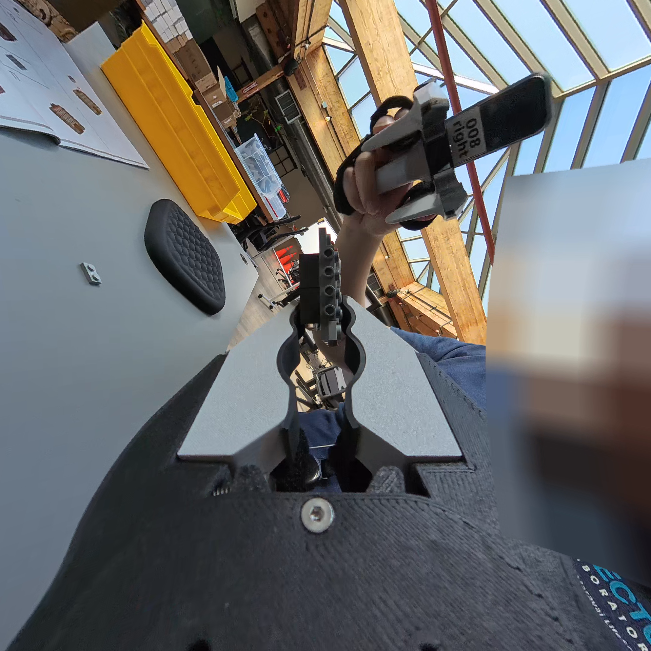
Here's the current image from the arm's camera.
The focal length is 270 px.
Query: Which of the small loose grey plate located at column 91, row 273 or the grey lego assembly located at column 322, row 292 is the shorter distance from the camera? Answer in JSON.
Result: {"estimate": "grey lego assembly"}
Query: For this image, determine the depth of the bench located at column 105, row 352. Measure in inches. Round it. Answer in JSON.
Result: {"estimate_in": 7}
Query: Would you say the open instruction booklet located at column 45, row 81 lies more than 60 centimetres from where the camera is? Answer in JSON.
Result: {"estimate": false}
